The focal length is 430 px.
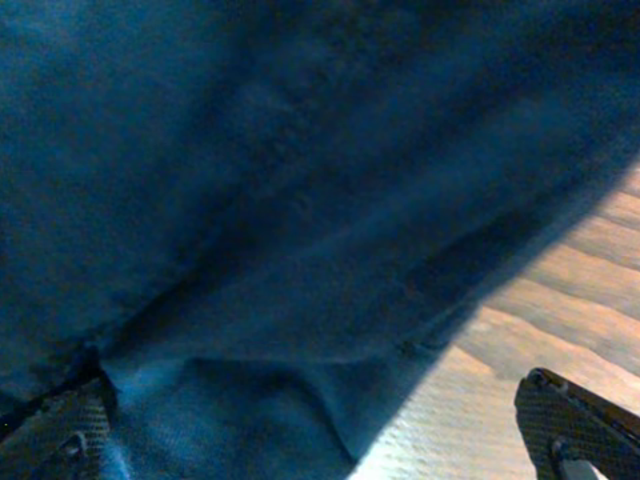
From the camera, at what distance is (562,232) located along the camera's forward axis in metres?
0.12

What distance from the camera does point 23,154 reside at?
108 millimetres

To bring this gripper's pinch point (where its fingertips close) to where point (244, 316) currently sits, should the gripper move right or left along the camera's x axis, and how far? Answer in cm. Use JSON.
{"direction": "left", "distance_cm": 1.9}

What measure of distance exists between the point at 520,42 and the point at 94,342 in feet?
0.46

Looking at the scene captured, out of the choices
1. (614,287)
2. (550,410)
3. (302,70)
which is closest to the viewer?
(550,410)

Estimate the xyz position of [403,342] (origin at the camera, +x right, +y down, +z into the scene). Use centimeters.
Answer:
(2.5, 3.0, 12.8)

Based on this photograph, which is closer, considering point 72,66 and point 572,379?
point 72,66

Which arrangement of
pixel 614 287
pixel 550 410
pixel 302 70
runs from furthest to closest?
pixel 614 287, pixel 302 70, pixel 550 410

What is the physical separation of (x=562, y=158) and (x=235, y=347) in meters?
0.10

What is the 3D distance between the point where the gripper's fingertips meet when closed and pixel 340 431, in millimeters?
48

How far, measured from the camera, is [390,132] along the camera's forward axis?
0.11 metres

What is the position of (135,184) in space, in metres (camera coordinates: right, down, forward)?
(-0.048, -0.014, 0.112)

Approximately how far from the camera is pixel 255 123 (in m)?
0.11

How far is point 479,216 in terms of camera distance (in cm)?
11.9

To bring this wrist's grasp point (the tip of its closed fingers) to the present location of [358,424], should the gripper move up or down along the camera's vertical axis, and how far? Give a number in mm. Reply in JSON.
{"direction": "down", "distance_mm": 24}

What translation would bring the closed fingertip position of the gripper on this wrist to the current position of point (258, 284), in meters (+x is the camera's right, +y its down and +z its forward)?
(-0.015, -0.022, 0.022)

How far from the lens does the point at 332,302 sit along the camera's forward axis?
4.69 inches

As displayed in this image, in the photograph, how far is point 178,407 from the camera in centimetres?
12.6

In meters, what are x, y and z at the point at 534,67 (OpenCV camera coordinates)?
(0.055, -0.044, 0.111)

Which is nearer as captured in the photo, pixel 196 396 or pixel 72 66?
pixel 72 66

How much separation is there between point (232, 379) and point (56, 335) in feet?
0.17

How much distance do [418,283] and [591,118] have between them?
6.3cm

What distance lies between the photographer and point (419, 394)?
0.14 meters

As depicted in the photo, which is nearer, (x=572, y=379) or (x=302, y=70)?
(x=302, y=70)

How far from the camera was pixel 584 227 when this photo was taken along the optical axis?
125 millimetres

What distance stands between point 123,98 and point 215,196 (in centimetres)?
3.3

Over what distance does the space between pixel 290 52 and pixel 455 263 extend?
2.81 inches
